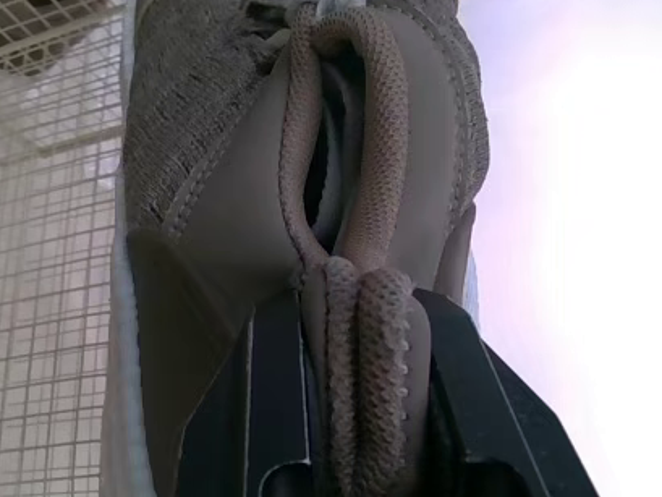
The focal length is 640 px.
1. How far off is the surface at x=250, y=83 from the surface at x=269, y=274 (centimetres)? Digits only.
4
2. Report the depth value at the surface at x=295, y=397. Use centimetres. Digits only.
6
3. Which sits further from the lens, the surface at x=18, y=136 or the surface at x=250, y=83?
surface at x=18, y=136
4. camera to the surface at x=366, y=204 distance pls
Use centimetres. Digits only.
9
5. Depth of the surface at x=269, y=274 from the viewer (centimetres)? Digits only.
9
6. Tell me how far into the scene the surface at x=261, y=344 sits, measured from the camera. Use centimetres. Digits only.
7
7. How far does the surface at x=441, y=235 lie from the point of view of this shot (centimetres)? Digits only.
10
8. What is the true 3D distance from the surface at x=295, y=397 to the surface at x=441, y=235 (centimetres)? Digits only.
4
